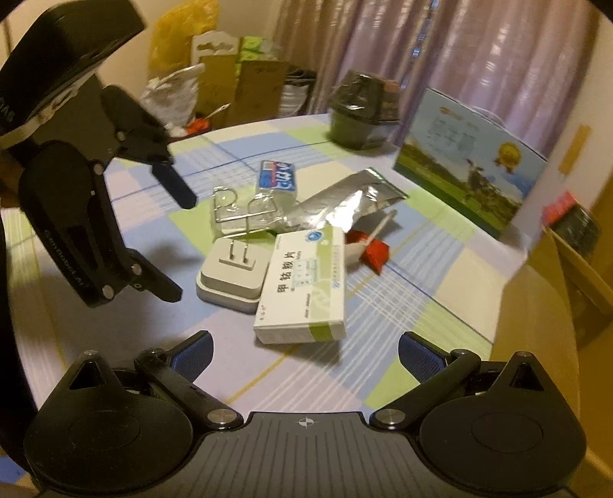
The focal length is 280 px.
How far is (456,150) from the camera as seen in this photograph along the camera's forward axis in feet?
1.471

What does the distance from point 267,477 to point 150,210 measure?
338 millimetres

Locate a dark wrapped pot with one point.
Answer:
(360, 115)

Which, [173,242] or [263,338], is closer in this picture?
[263,338]

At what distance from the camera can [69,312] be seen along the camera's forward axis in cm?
19.1

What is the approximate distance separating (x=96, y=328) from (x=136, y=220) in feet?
0.473

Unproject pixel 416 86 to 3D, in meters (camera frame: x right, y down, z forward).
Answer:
(0.531, -0.868, 1.111)

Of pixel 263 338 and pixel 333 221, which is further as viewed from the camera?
pixel 333 221

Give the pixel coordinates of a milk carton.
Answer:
(467, 172)

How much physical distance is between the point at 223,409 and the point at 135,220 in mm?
301

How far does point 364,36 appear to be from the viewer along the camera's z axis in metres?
1.103

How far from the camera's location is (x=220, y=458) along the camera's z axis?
0.145 ft

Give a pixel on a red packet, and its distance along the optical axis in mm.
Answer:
[376,249], 330 mm

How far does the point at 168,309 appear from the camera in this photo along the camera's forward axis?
0.227 metres

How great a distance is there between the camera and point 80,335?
0.597ft

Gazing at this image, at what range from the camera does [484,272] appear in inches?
15.16

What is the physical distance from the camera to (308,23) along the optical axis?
124.6cm

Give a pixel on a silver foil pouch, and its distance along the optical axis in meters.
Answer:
(345, 199), 0.322 meters

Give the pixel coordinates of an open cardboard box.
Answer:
(556, 307)

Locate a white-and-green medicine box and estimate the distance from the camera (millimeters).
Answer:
[307, 284], 231 millimeters

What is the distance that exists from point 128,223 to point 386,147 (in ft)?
1.939

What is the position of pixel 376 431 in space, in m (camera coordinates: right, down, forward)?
(0.015, 0.036, 0.054)

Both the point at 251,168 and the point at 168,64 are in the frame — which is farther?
the point at 168,64
